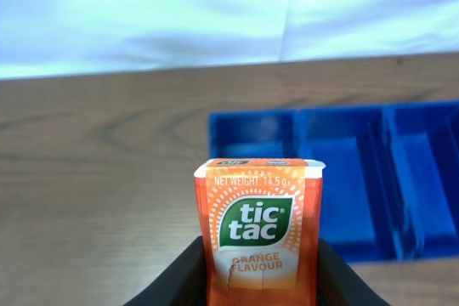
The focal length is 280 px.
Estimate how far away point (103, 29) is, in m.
0.31
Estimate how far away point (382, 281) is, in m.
0.32
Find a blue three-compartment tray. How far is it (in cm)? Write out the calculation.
Position in the image: (437, 212)
Edge pixels: (360, 107), (367, 261)
Size in pixels = sqrt((367 - 360)^2 + (261 - 107)^2) = 154 px
Actual size: about 17.1 cm
Distance = focal length * actual size / size in pixels = 280 * 17.1 / 154 = 31.1 cm
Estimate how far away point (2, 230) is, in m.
0.33
